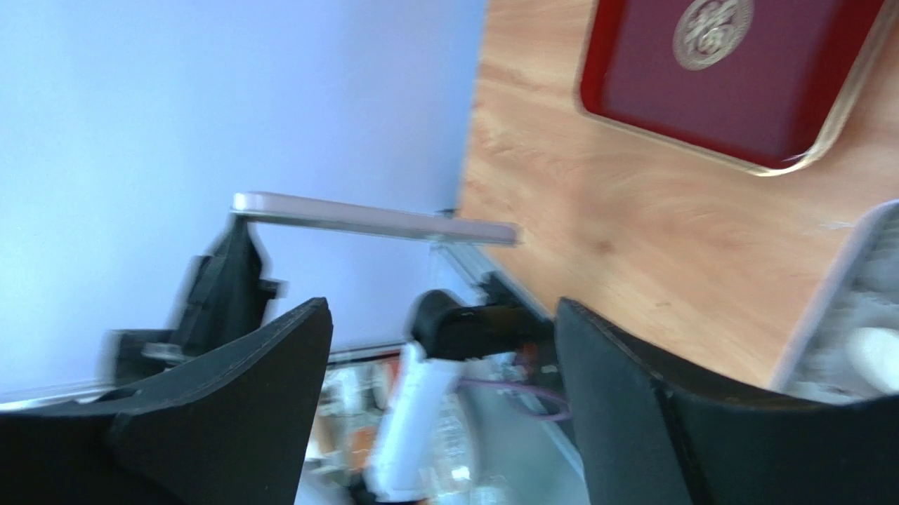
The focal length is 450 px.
- Compute the distance along the gripper's forward axis from the finger tips to the gold emblem. Give it in centimeters.
- Close to 26.2 centimeters.
- How much do the fingers need to go left or right to get in line with the gold emblem? Give it in centimeters.
- 20.2 centimeters right, approximately.
- Is the glossy red rectangular tray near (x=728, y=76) on the gripper's right or left side?
- I'd say right.
